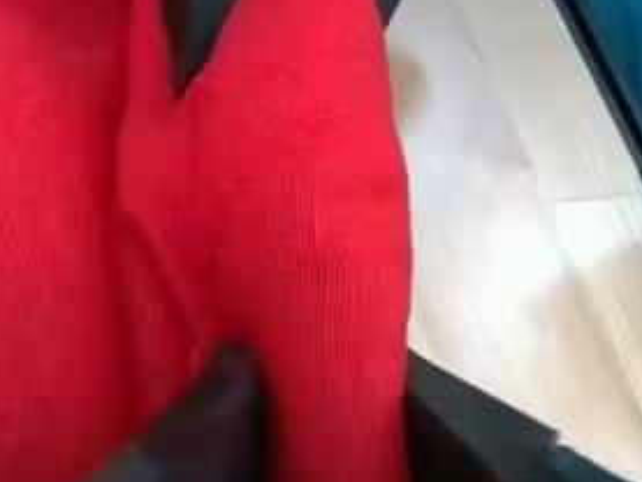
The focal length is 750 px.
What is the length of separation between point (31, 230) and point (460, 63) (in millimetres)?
117

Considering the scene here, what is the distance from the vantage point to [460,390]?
0.091 m

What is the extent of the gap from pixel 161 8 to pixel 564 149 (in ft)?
0.366

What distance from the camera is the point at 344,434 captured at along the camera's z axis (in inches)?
3.37

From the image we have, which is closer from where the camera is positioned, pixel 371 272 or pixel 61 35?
pixel 371 272

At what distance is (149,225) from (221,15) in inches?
1.42

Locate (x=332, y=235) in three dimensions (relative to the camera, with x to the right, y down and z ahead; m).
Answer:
(0.001, -0.001, 0.094)

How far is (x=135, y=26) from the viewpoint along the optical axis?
13.3cm

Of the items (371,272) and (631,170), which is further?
(631,170)

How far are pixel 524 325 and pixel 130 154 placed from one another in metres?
0.089

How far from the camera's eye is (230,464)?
0.237ft

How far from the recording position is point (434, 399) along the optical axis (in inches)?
3.46

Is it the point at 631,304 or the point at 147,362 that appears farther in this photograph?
the point at 631,304

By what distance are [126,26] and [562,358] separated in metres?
0.110

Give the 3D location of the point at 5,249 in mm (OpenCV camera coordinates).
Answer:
(-45, 1, 102)

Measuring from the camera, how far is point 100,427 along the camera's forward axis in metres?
0.100

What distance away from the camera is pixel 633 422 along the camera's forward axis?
0.551ft

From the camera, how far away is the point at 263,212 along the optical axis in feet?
0.323

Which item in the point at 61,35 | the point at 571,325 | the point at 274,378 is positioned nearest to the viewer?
the point at 274,378

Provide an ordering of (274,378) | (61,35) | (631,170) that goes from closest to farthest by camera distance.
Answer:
(274,378)
(61,35)
(631,170)

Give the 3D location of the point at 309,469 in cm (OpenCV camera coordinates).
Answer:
(-0.1, 2.6, 8.6)

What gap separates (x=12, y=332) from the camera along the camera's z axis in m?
0.098

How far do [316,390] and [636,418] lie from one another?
0.108 meters
